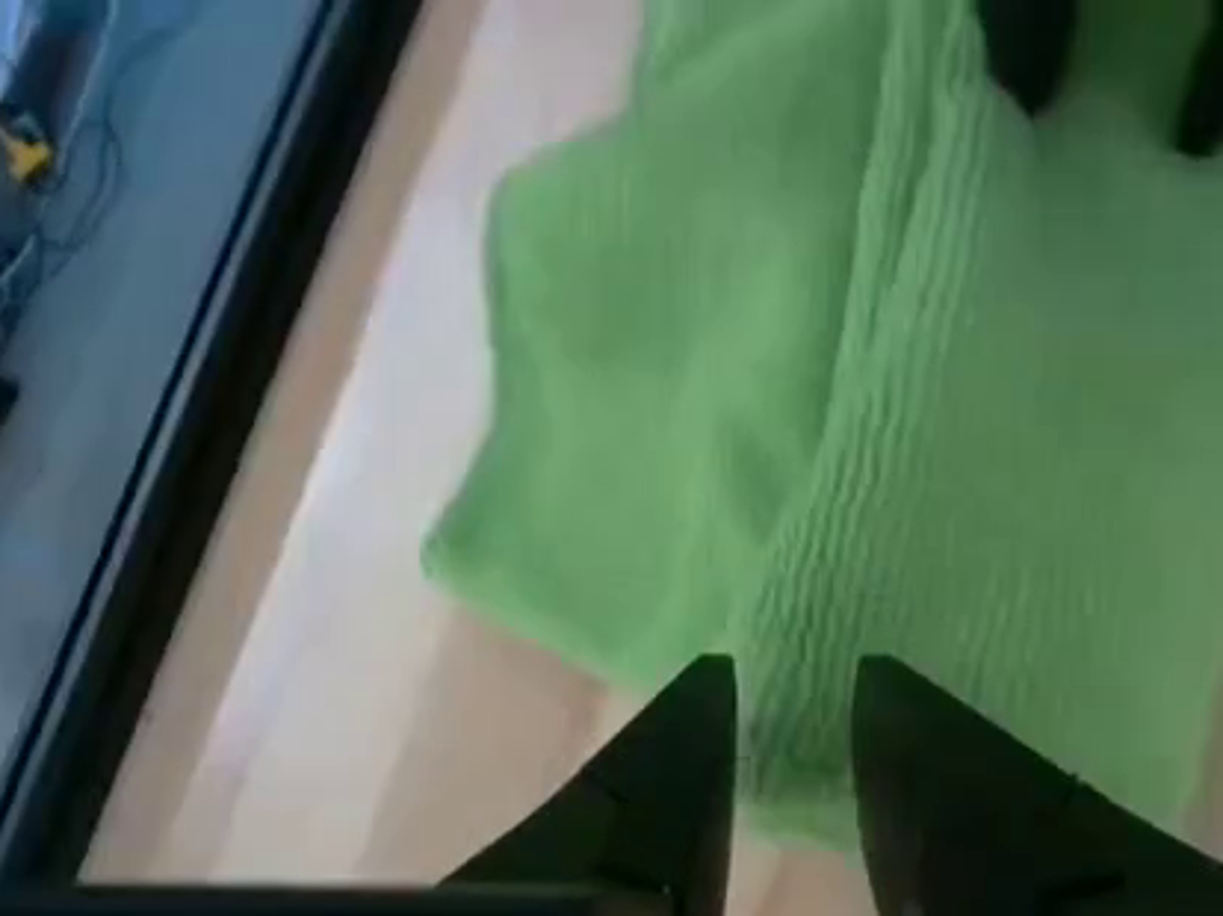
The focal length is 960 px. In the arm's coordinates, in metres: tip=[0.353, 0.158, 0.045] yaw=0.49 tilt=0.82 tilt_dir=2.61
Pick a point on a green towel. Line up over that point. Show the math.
Green towel: at (799, 394)
Where the gripper would land: (931, 751)
Gap right in the picture ≈ -0.016 m
Gap up in the picture ≈ 0.063 m
Picture right, in the arm's axes = (cos(yaw), sin(yaw)) = (cos(0.49), sin(0.49)) = (0.882, 0.471)
Picture up, in the arm's axes = (-sin(yaw), cos(yaw)) = (-0.471, 0.882)
Move = gap right * picture right + gap up * picture up = -0.016 * (0.882, 0.471) + 0.063 * (-0.471, 0.882) = (-0.044, 0.048) m
New position = tip + move = (0.353, 0.158) + (-0.044, 0.048) = (0.309, 0.206) m
Length of the move = sqrt((-0.044)^2 + 0.048^2) = 0.065 m
Already lined up (within 0.02 m)? 0.065 >= 0.02, so no
